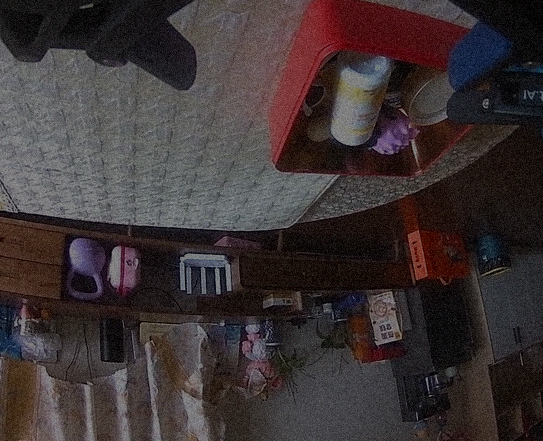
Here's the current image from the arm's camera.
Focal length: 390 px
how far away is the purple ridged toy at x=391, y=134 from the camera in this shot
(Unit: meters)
0.38
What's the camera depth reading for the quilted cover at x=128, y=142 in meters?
0.44
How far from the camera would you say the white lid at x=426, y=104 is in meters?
0.35
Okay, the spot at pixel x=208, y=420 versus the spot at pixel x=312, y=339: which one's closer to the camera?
spot at pixel x=208, y=420
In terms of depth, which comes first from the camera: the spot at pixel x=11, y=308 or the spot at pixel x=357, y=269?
spot at pixel x=11, y=308
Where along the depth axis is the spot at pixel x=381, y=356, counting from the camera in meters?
2.28
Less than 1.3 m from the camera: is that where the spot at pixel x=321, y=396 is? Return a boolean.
False
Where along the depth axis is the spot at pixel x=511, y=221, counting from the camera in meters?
2.41
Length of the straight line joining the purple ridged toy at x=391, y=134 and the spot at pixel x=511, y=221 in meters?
2.59
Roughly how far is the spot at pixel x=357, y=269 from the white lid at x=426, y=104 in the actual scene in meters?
1.89
